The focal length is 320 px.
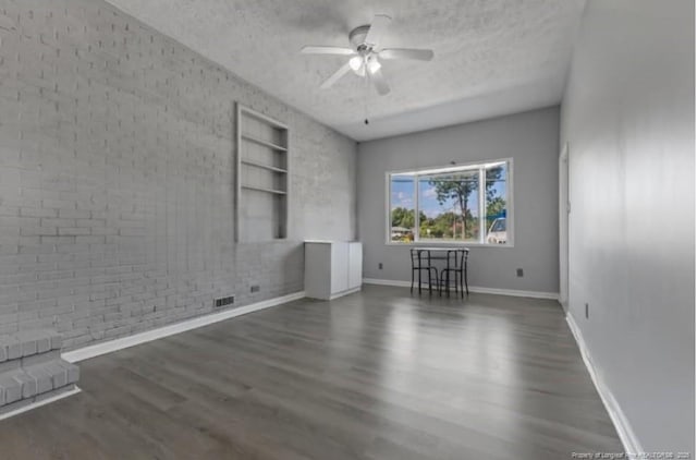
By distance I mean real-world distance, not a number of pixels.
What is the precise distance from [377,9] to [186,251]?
3.02m

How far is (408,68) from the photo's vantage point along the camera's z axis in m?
3.88

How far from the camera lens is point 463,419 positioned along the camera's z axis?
1.79 meters

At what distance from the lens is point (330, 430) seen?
67.1 inches

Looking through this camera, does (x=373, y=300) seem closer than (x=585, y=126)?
No

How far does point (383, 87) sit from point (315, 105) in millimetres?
1722

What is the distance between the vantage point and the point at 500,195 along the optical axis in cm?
564

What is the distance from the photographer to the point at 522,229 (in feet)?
17.5

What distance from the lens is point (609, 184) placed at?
6.51 ft

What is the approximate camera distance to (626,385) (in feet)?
5.32

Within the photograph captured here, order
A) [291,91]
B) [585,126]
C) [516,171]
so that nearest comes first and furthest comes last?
1. [585,126]
2. [291,91]
3. [516,171]

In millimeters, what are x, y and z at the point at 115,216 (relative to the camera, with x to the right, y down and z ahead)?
(-2066, -121, 2885)

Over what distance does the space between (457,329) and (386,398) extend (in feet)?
5.57

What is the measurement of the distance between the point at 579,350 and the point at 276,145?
4.30m

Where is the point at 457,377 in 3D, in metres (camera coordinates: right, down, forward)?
(0.78, 1.05, 2.31)

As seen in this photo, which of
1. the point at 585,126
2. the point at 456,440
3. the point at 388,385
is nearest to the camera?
the point at 456,440

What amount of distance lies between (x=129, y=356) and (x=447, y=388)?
8.33 ft

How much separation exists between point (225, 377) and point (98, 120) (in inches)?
94.8

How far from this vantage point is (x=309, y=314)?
4113 millimetres

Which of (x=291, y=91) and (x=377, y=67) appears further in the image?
(x=291, y=91)

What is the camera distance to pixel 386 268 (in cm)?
655

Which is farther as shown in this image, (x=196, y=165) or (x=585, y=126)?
(x=196, y=165)

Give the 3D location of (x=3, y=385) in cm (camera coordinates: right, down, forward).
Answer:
(-196, 88, 185)
